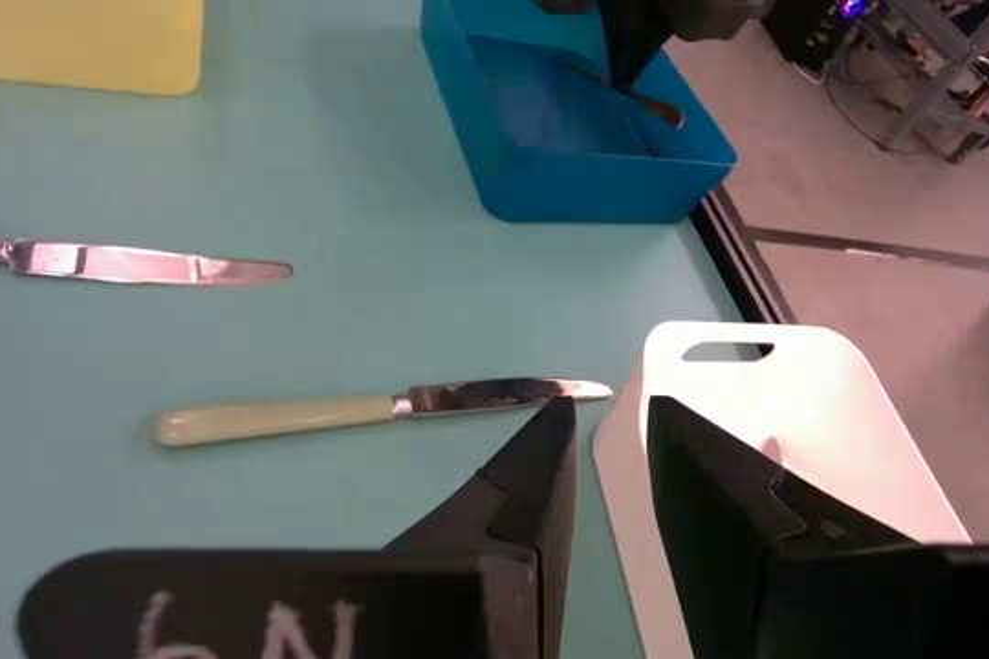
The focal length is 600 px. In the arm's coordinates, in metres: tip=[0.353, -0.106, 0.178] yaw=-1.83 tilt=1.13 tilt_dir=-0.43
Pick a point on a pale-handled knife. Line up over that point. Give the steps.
Pale-handled knife: pixel (381, 407)
Spot straight below the gripper: below the picture
Offset right in the picture ≈ -0.045 m
Offset up in the picture ≈ 0.104 m
Picture right, in the arm's axes = (cos(yaw), sin(yaw)) = (cos(-1.83), sin(-1.83)) = (-0.256, -0.967)
Picture up, in the arm's axes = (-sin(yaw), cos(yaw)) = (0.967, -0.256)
Move = offset right · picture right + offset up · picture up = -0.045 · (-0.256, -0.967) + 0.104 · (0.967, -0.256) = (0.112, 0.017) m
Goal = tip + move = (0.353, -0.106) + (0.112, 0.017) = (0.465, -0.089) m
Distance to move = √(0.112² + 0.017²) = 0.113 m
Lined up before the move (within 0.02 m)? 0.113 ≥ 0.02, so no
